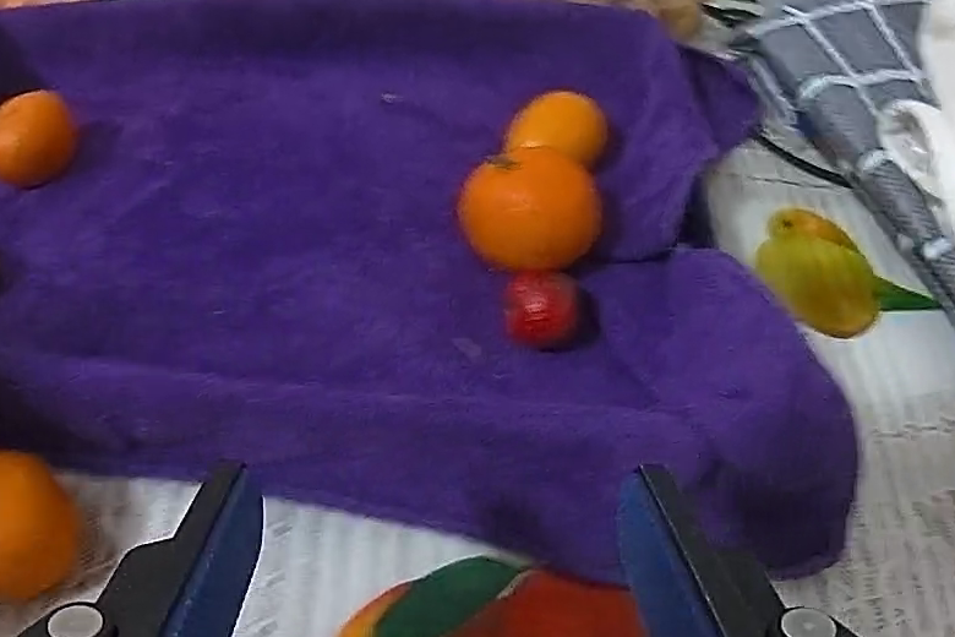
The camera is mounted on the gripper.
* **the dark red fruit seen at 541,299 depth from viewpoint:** 21.1cm.
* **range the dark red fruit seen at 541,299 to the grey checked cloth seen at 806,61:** 17.1cm.
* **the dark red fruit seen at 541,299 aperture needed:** 2.1cm.
